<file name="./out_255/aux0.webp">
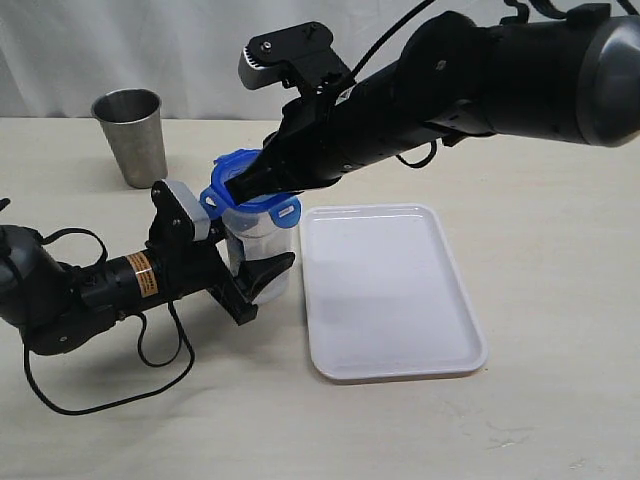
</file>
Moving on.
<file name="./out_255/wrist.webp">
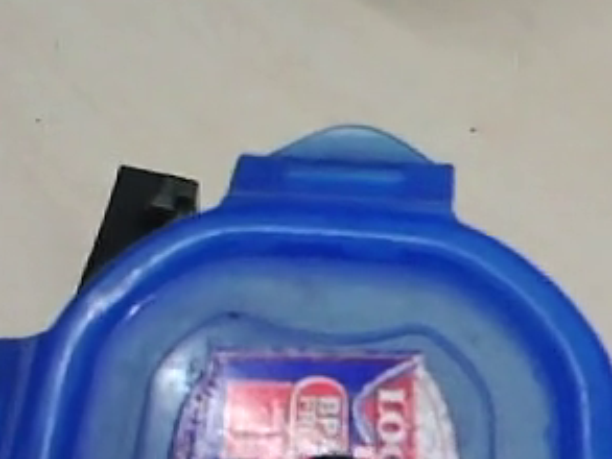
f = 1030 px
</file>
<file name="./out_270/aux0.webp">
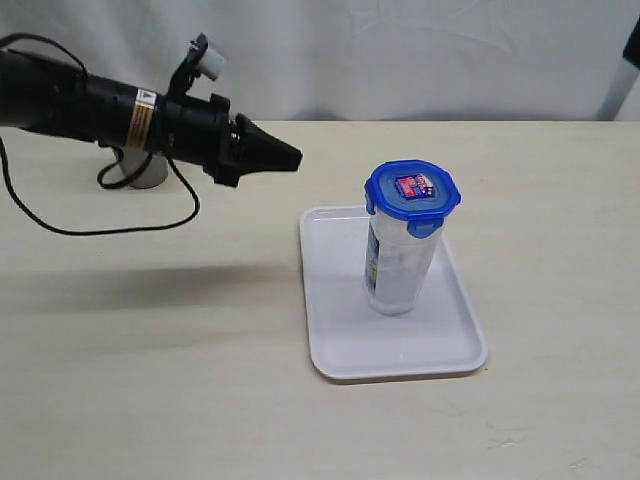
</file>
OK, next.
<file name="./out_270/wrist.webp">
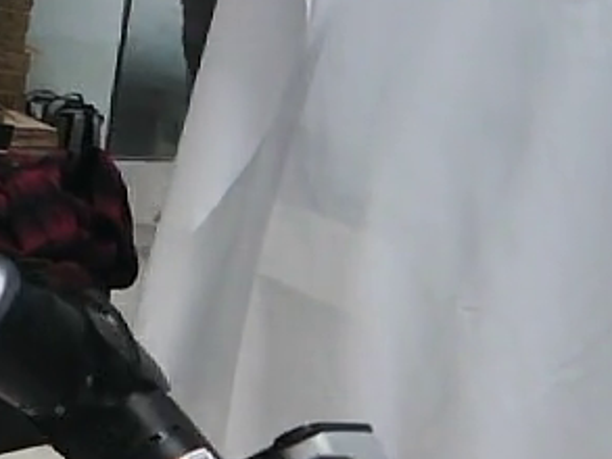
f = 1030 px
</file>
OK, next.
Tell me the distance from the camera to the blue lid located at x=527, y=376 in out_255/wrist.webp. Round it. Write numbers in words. thirteen centimetres
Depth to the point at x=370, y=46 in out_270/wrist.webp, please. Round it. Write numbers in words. eighty-eight centimetres
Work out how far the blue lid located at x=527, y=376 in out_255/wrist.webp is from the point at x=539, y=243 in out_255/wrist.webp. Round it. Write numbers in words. twenty-two centimetres
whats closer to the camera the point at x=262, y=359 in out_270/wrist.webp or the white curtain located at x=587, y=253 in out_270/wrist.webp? the white curtain located at x=587, y=253 in out_270/wrist.webp
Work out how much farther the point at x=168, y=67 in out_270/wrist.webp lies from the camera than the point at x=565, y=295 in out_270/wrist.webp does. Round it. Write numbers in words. five hundred two centimetres
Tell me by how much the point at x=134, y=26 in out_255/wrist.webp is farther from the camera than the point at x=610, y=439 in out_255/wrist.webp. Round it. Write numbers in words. twenty-eight centimetres
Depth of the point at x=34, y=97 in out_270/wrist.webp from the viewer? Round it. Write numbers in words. five hundred thirty-four centimetres
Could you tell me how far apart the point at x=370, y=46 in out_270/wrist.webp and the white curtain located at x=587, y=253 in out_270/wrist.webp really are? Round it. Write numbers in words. twenty-six centimetres
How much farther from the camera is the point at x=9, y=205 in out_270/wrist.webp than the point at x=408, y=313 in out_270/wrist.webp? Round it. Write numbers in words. thirty-one centimetres
